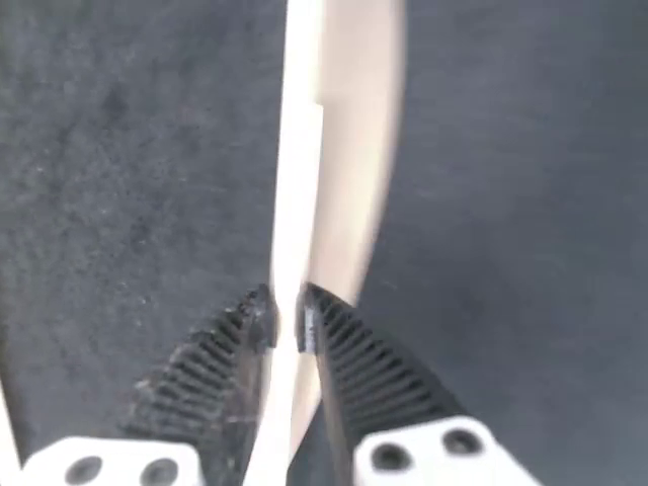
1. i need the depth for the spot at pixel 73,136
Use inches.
4.8
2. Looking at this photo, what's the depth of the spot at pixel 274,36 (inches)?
4.6
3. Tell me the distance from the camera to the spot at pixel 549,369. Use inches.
6.3
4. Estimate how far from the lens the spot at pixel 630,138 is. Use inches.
5.2
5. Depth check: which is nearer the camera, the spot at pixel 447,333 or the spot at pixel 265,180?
spot at pixel 265,180
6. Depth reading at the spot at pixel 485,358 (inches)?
6.2
